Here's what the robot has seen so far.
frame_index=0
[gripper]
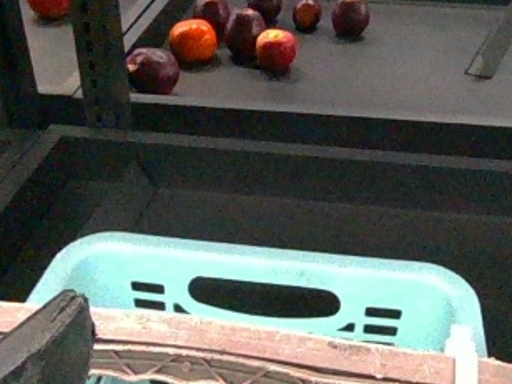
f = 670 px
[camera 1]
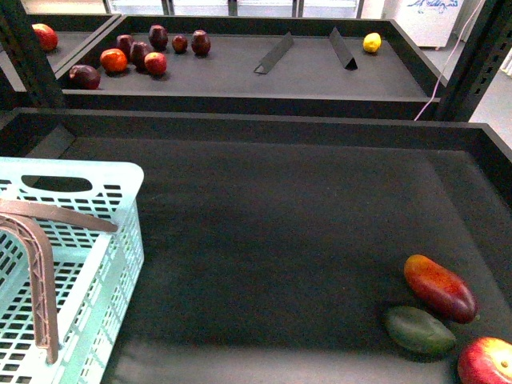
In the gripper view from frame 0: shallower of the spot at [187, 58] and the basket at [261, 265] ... The basket at [261, 265]
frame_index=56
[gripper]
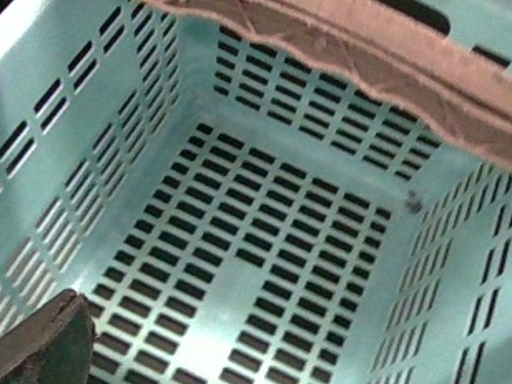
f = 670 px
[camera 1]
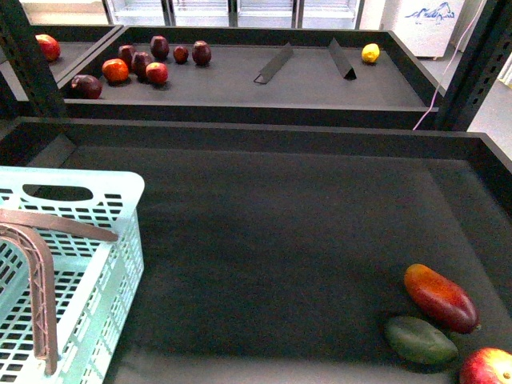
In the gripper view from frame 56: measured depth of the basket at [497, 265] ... 13.4 inches
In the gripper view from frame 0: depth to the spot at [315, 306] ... 19.5 inches
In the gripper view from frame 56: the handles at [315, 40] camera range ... 8.2 inches
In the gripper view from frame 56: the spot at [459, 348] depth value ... 13.1 inches
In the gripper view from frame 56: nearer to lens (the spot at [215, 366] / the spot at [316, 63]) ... The spot at [316, 63]
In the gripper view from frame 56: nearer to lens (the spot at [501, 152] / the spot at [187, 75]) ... The spot at [501, 152]
